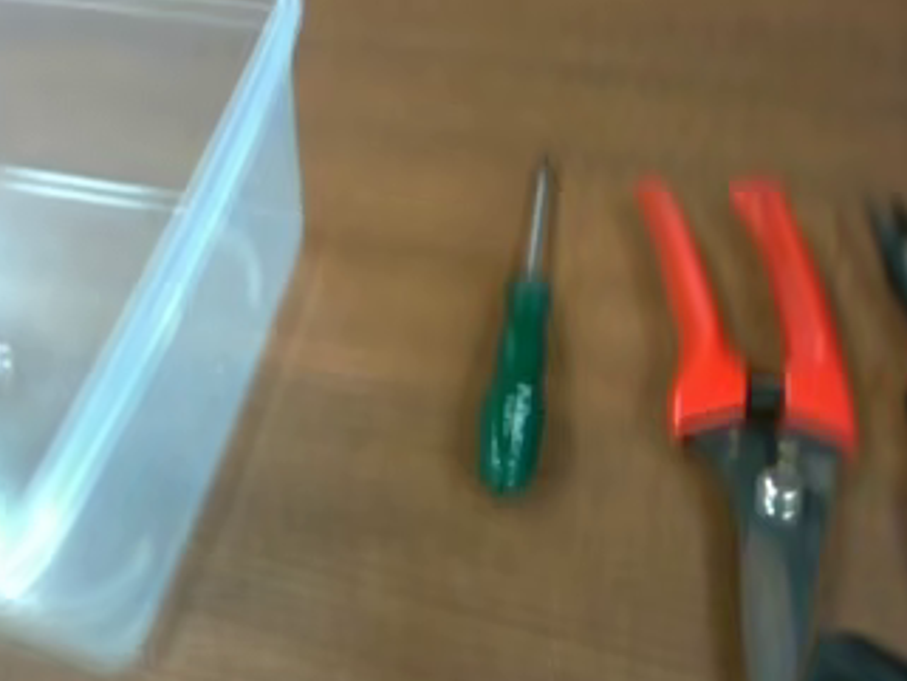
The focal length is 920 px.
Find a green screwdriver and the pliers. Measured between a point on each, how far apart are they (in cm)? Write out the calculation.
Green screwdriver: at (515, 394), depth ≈ 26.3 cm
Pliers: at (772, 425), depth ≈ 25.5 cm
Offset in the image plane ≈ 7.1 cm
Depth offset = 26.3 − 25.5 = 0.8 cm
Total distance = √(offset in the image plane² + depth offset²) = √(7.1² + 0.8²) = 7.1 cm
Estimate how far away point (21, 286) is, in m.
0.32
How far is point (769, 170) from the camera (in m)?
0.32
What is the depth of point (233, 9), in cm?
26.5
